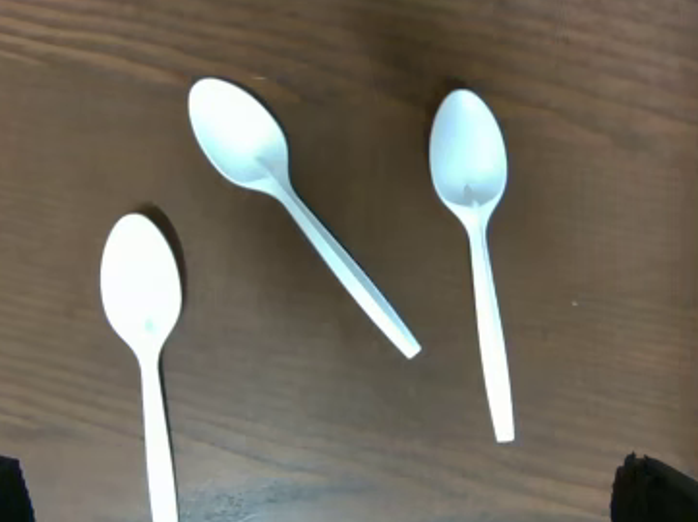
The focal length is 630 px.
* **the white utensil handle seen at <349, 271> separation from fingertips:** 21 cm.
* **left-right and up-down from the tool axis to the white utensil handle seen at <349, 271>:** Right by 2 cm; down by 6 cm.
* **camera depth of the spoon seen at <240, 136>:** 31 cm.
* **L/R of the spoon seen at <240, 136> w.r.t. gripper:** Left.
